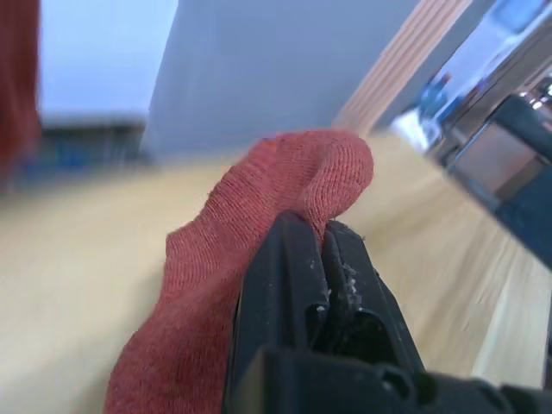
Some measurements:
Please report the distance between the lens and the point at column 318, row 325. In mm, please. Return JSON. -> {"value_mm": 62}
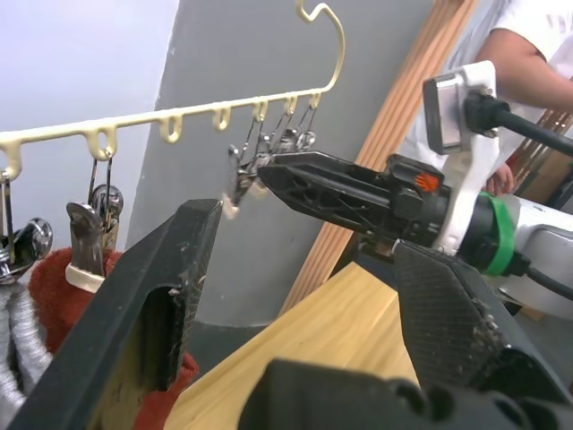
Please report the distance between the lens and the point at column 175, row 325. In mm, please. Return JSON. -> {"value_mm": 66}
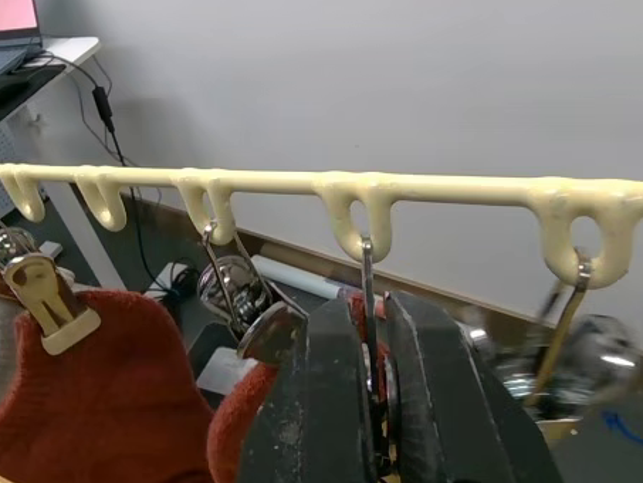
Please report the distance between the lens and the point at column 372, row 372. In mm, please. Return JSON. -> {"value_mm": 87}
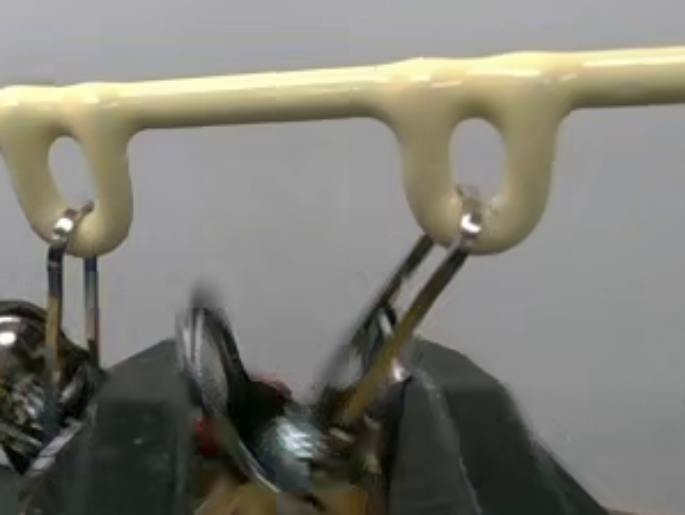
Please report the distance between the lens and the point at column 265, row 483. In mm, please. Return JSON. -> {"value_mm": 99}
